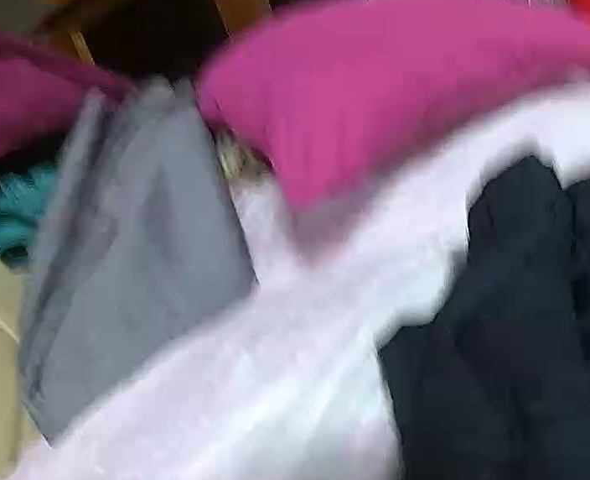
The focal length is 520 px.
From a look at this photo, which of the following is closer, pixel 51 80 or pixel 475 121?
pixel 475 121

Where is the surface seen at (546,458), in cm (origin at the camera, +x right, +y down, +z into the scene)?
(8.1, 6.9, 14.2)

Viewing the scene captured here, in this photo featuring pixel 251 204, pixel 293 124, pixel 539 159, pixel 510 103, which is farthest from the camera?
pixel 251 204

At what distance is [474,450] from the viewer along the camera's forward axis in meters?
0.161

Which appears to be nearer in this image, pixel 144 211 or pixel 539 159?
pixel 539 159

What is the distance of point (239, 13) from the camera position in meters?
0.783

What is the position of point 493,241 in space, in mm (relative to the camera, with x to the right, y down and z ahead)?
(105, -2, 263)

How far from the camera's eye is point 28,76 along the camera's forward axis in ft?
1.823

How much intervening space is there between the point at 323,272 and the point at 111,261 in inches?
8.51

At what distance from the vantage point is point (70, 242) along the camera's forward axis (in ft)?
1.709

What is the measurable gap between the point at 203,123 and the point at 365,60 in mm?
228

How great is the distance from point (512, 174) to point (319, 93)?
0.193 meters

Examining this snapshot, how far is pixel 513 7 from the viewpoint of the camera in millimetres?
481

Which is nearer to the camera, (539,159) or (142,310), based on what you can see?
(539,159)

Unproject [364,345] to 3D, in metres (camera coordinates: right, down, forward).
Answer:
(0.045, 0.068, 0.325)

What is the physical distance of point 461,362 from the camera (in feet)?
0.655

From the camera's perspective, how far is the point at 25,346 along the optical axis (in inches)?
18.58

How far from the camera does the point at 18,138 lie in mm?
509

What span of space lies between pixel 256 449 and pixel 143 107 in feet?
1.601

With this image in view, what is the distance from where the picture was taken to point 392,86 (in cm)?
41.6

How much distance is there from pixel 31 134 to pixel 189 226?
0.229m

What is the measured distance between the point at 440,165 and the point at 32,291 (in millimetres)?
428

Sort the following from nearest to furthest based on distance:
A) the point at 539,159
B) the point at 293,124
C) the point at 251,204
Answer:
the point at 539,159 < the point at 293,124 < the point at 251,204
